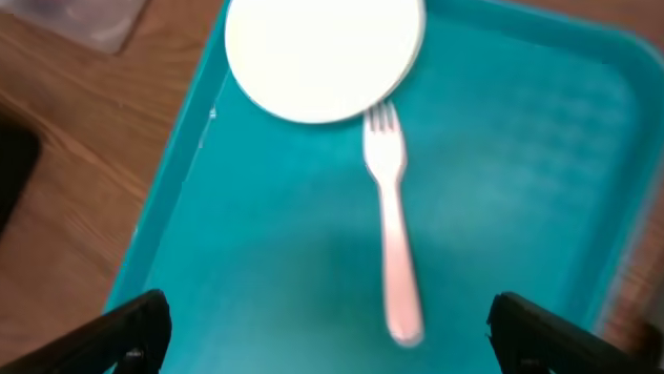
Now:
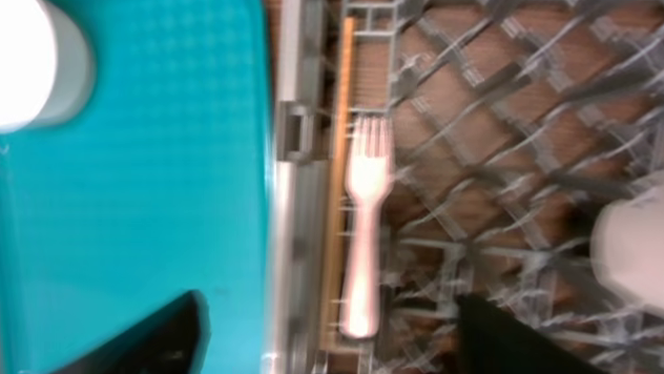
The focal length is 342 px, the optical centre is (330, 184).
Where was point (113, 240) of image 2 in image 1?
[308, 285]
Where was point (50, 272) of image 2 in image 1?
[200, 286]
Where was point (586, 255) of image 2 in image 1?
out of view
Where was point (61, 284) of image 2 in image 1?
[208, 306]
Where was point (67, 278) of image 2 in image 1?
[219, 303]
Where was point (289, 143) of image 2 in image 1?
out of view
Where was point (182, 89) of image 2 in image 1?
[489, 151]
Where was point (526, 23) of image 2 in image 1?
out of view
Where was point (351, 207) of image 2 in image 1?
out of view
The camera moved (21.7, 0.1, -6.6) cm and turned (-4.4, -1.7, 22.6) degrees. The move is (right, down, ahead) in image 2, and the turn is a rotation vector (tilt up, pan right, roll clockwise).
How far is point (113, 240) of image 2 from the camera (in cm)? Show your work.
Same point in image 1: (308, 285)
Lens distortion: small
Without the rotation = (308, 285) rotated by (4.4, 1.7, -22.6) degrees = (353, 256)
Shift in x = 353 − 113 = 240 px
Pixels from centre = 353 − 330 = 23 px
Depth = (focal length × move right − pixels from centre × move ahead) / shift = (342 × 21.7 − 23 × (-6.6)) / 240 = (7421.4 − (-151.8)) / 240 = 7573.2 / 240 = 31.6 cm
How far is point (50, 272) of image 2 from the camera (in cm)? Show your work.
Same point in image 1: (200, 286)
Lens distortion: small
Without the rotation = (200, 286) rotated by (4.4, 1.7, -22.6) degrees = (257, 296)
Shift in x = 257 − 50 = 207 px
Pixels from centre = 257 − 330 = -73 px
Depth = (focal length × move right − pixels from centre × move ahead) / shift = (342 × 21.7 − (-73) × (-6.6)) / 207 = (7421.4 − 481.8) / 207 = 6939.6 / 207 = 33.5 cm
